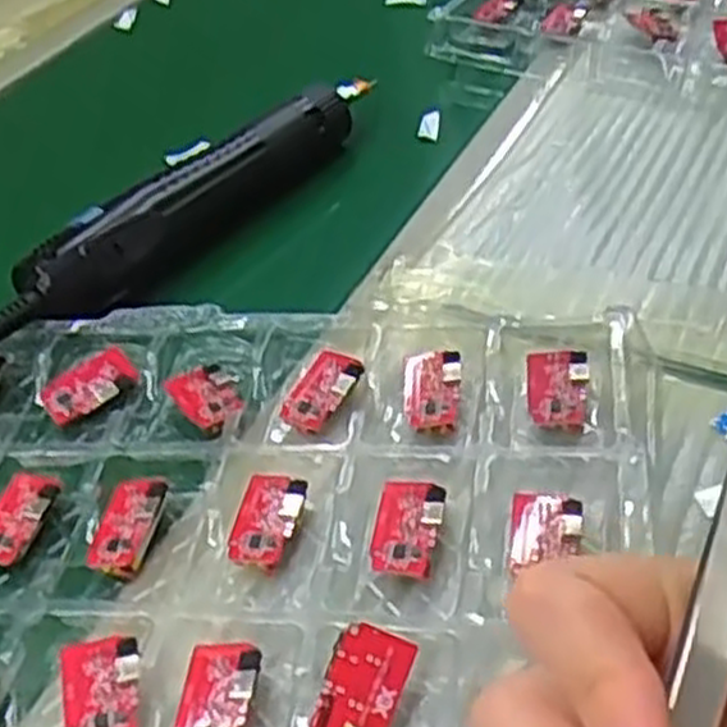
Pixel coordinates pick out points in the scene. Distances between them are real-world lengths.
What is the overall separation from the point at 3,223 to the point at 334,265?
27.3 cm

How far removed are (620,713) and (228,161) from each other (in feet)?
1.217

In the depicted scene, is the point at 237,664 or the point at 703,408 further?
the point at 703,408

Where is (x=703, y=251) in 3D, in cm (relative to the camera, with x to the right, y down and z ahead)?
(14.5, -4.8, 42.4)

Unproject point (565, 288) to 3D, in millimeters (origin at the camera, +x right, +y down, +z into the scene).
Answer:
(85, -32, 420)

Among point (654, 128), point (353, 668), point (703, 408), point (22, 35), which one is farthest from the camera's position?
point (22, 35)

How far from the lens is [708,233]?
43.2 cm

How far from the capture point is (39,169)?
2.229 feet

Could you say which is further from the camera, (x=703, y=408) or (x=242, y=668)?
(x=703, y=408)

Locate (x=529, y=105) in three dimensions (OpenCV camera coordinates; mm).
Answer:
(95, -148, 568)

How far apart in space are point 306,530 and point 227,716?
0.234 feet

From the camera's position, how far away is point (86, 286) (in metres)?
0.429

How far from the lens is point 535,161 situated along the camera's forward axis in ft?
1.610

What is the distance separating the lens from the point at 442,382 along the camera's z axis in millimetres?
367

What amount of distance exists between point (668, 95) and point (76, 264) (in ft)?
1.032

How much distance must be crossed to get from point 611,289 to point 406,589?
0.166 m

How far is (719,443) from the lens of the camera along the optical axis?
0.347m

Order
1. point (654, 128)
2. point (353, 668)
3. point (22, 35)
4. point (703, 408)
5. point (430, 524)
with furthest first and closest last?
point (22, 35)
point (654, 128)
point (703, 408)
point (430, 524)
point (353, 668)

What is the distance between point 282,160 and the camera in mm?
513

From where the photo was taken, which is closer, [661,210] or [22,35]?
[661,210]

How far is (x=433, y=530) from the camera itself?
32.0cm

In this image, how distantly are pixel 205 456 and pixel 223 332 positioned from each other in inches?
2.56

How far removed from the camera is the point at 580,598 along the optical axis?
0.548 feet
